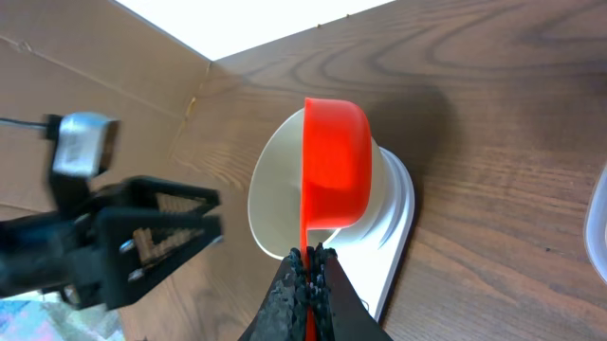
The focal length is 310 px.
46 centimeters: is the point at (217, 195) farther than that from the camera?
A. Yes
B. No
B.
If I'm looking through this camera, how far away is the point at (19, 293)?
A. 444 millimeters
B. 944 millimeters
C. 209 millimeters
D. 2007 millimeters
C.
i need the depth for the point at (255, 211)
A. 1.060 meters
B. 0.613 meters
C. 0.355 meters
C.
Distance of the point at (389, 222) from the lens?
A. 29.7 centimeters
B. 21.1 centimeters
A.
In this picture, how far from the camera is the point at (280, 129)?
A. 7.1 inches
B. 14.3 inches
B.
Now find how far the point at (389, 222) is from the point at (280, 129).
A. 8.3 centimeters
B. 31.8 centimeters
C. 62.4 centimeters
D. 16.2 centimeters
D.
